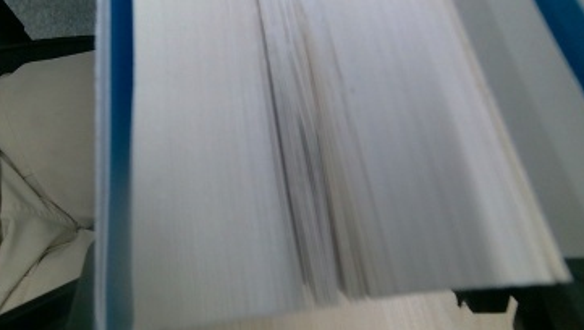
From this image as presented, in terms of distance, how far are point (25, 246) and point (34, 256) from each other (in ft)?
0.04

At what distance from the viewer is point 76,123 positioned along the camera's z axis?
35.7 cm

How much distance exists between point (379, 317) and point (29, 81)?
408 millimetres

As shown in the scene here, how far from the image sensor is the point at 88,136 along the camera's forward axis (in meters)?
0.36

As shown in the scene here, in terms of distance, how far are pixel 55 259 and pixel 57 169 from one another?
0.295 ft

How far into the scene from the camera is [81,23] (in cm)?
105.4

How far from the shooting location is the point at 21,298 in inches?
11.97

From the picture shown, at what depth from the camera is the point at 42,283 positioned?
0.32 meters

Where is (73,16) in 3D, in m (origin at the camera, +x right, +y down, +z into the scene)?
(-0.676, -0.458, 1.061)

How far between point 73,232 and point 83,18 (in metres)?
0.94

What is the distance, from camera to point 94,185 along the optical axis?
1.203ft

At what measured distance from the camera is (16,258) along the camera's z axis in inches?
12.43

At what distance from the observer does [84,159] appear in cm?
35.9

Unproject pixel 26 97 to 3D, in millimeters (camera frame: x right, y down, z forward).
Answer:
(-273, -69, 355)

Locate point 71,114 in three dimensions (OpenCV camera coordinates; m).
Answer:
(-0.227, -0.053, 0.358)

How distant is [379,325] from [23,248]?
0.32 metres

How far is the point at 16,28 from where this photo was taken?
486 millimetres
